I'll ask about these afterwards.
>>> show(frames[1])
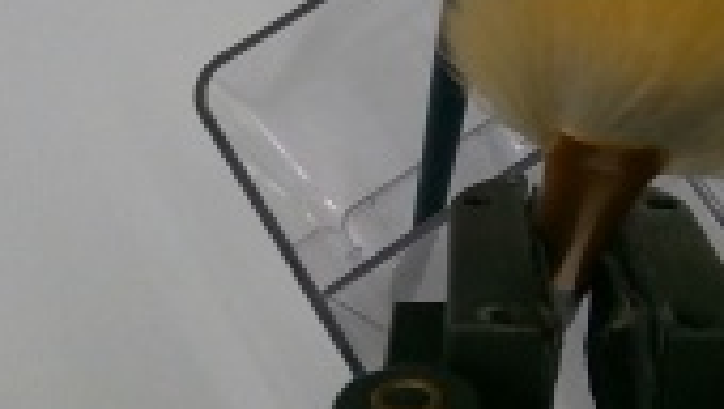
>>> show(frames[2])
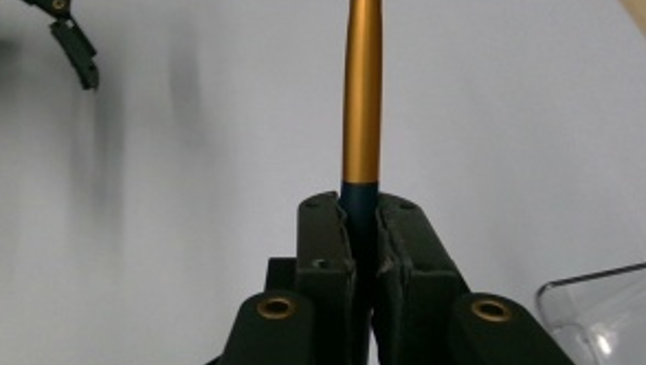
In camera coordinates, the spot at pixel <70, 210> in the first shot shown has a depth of 0.273 m.
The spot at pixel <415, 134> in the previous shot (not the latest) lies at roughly 0.257 m from the camera.
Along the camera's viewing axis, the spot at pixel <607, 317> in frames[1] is 0.089 m out.
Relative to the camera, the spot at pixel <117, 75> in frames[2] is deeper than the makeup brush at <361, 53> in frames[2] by 0.282 m.
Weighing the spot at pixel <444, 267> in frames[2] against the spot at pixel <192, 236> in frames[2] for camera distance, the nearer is the spot at pixel <444, 267> in frames[2].
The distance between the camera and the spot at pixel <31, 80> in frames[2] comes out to 0.373 m.
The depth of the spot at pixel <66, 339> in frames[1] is 0.264 m.
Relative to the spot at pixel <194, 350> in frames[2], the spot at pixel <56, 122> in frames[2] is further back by 0.086 m.
